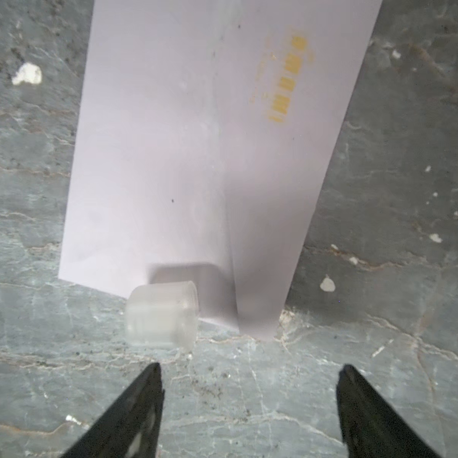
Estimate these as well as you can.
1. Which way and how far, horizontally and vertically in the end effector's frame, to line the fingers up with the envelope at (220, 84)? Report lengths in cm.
The alignment correction needed for the envelope at (220, 84) in the gripper's own frame is 1.1 centimeters left and 9.0 centimeters up.
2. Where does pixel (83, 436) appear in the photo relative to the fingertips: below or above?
In the photo, pixel (83, 436) is below the fingertips.
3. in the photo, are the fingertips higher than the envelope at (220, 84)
No.
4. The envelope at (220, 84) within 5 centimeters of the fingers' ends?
no
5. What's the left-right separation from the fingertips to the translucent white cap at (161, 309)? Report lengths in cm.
The left/right gap between the gripper fingers and the translucent white cap at (161, 309) measures 4.2 centimeters left.
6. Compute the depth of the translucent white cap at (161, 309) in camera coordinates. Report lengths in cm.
The range from the camera to the translucent white cap at (161, 309) is 12.4 centimeters.
